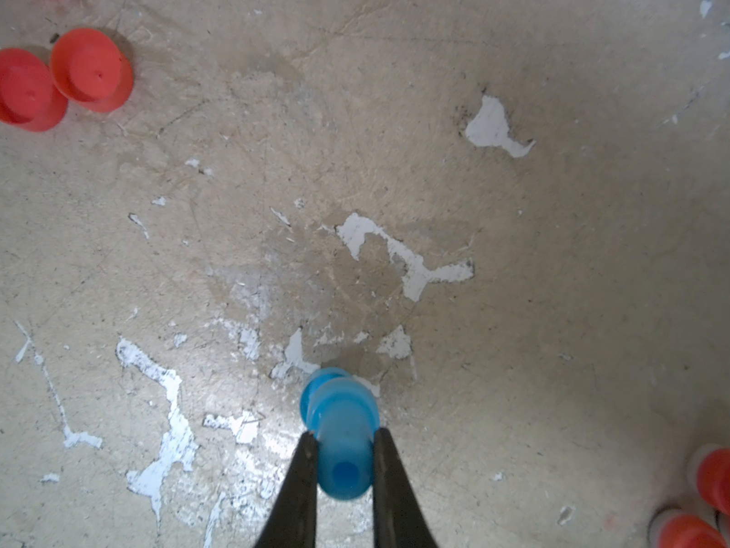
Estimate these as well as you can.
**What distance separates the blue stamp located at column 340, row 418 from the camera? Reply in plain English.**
Close to 96 millimetres.

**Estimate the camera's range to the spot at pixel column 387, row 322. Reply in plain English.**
Close to 136 millimetres.

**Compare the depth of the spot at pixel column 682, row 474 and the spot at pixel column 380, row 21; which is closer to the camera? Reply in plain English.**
That would be the spot at pixel column 380, row 21.

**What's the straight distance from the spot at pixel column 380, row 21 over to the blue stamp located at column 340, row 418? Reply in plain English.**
Around 146 millimetres, point to point.

